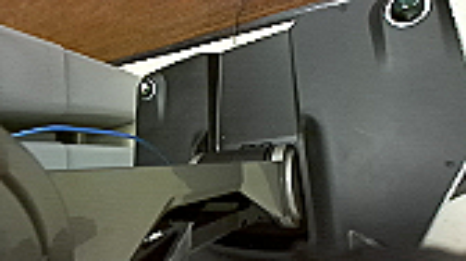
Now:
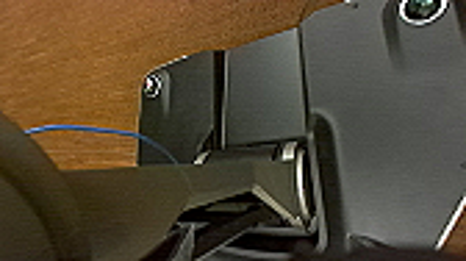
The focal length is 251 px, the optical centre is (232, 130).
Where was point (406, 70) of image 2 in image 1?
[391, 72]
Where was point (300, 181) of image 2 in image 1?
[289, 181]
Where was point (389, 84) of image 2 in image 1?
[376, 85]
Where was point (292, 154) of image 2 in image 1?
[281, 154]
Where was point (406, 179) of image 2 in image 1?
[392, 176]
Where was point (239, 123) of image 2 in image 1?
[233, 124]
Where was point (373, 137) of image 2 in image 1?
[360, 137]
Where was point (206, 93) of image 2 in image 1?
[200, 95]
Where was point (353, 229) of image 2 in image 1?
[343, 225]
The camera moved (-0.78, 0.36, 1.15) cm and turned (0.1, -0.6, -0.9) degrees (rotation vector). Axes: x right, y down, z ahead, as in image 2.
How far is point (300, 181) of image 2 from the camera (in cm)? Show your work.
In image 1: (289, 181)
Lens distortion: small
Without the rotation = (289, 181) rotated by (-0.1, 0.6, 0.9) degrees = (291, 182)
Disparity in x = 291 − 300 = -9 px, too small to triangulate
Depth ≈ 34.9 cm
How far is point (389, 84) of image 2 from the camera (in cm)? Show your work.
In image 1: (376, 85)
Lens distortion: small
Without the rotation = (376, 85) rotated by (-0.1, 0.6, 0.9) degrees = (380, 87)
Disparity in x = 380 − 389 = -9 px, too small to triangulate
Depth ≈ 40.2 cm
